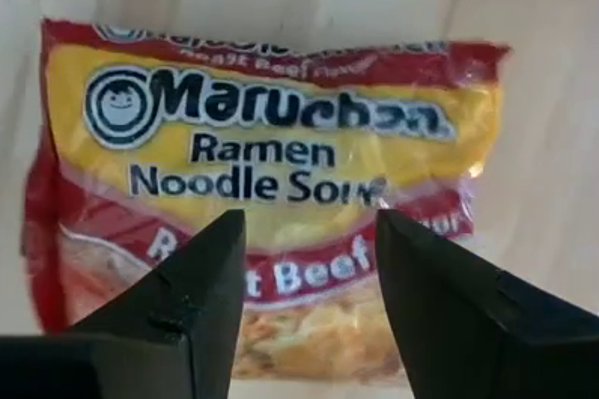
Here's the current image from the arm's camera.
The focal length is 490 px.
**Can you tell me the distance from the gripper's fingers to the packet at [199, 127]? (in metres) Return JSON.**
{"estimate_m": 0.047}

